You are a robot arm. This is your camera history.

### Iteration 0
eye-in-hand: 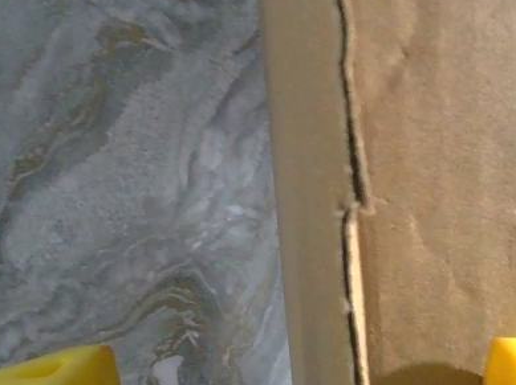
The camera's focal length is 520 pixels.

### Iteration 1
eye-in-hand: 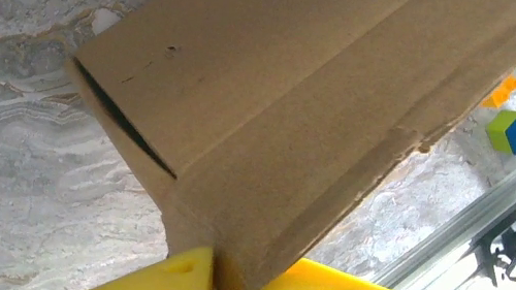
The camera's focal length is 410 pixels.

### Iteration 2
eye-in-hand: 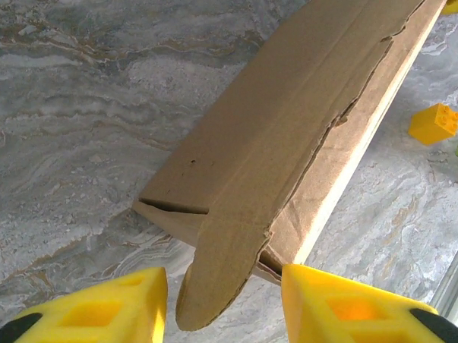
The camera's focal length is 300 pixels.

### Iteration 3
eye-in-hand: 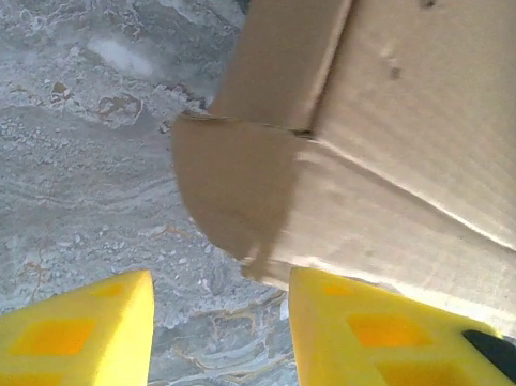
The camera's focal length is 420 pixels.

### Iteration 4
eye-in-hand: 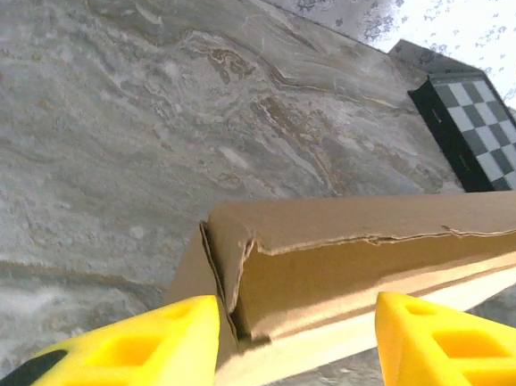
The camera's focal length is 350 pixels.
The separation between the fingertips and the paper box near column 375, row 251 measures 3 inches.
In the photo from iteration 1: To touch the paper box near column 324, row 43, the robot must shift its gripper 1 inch right, 2 inches up and 2 inches forward.
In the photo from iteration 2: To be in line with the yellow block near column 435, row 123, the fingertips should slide 10 inches right.
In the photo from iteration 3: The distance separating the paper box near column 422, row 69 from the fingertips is 5 inches.
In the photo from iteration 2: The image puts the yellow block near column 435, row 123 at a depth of 14 inches.
